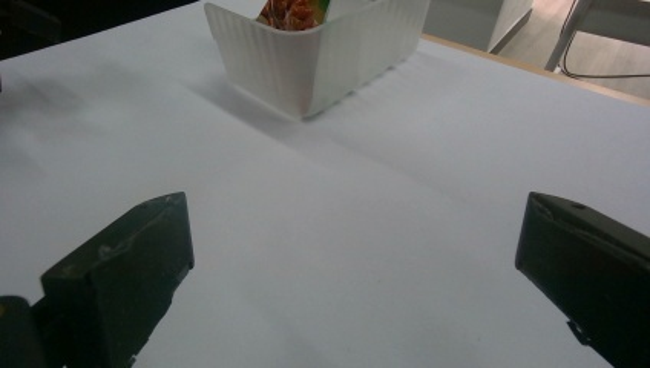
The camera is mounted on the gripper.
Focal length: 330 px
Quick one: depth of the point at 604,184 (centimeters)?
26.9 centimeters.
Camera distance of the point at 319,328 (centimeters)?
19.6 centimeters.
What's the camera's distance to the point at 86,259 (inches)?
2.2 inches.
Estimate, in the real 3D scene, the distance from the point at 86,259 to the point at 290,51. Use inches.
9.5 inches.
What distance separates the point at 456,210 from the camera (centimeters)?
25.3 centimeters.
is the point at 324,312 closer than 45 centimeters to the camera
Yes.
